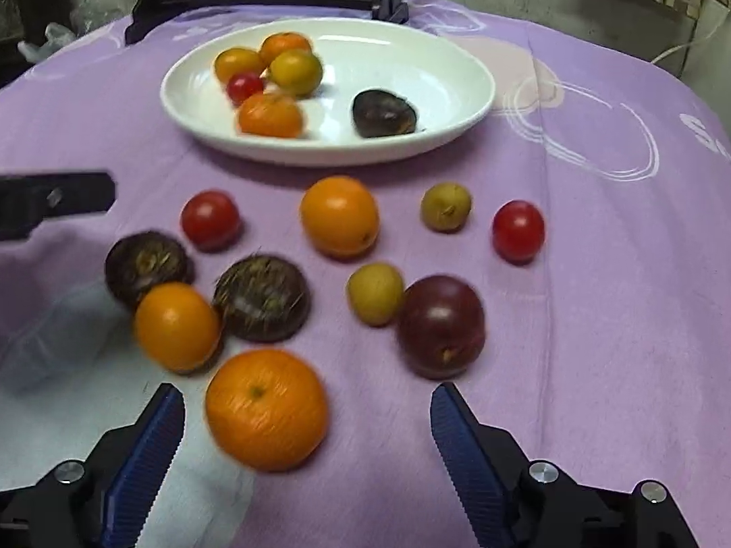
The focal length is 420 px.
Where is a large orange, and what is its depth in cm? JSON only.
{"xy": [266, 408], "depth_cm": 13.1}
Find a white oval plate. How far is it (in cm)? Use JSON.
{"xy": [441, 57], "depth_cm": 31.8}
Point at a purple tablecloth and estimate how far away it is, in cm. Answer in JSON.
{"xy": [609, 361], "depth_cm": 15.7}
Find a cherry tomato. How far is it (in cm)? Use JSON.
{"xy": [244, 87], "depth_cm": 28.2}
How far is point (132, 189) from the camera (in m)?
0.253
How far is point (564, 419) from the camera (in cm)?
14.5
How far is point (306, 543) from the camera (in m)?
0.127
